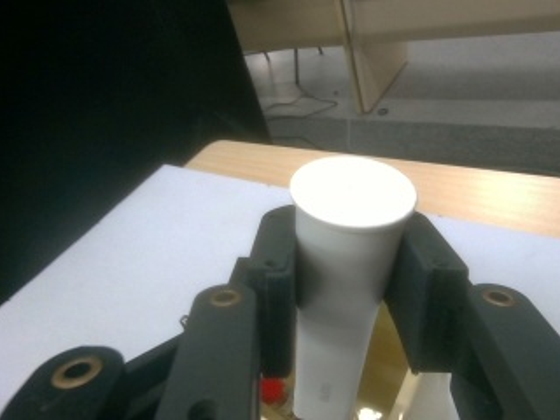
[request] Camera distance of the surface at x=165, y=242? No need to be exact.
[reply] The depth is 43cm.
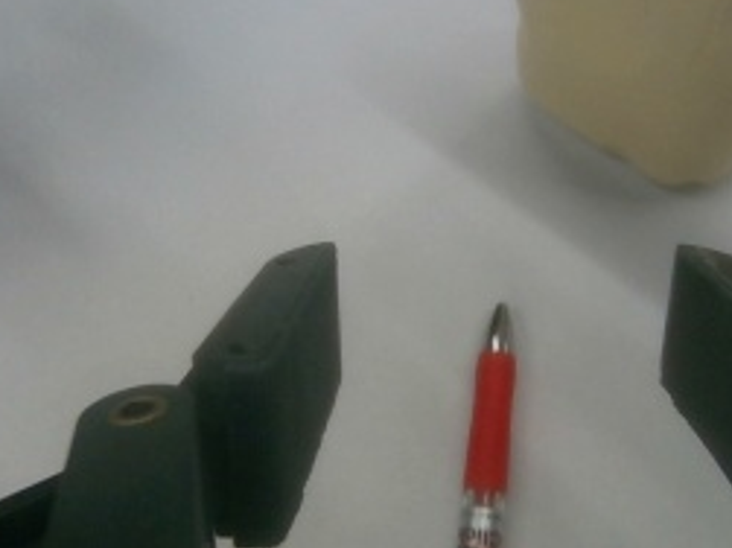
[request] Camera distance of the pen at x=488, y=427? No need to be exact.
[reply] The depth is 17cm.
